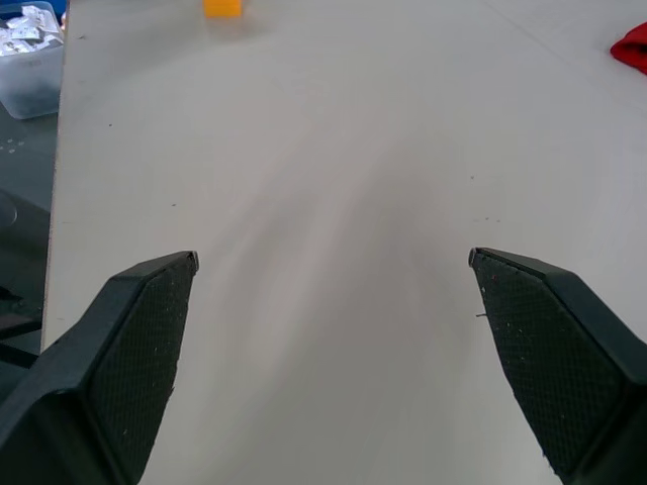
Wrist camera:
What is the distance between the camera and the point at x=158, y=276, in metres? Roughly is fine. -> 0.08 metres
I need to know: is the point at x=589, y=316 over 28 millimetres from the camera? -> yes
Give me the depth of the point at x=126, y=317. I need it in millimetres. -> 66 millimetres
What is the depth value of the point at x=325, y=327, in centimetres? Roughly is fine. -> 17 centimetres
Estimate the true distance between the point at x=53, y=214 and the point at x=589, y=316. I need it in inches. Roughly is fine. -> 9 inches
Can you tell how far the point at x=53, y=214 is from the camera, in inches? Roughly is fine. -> 8 inches
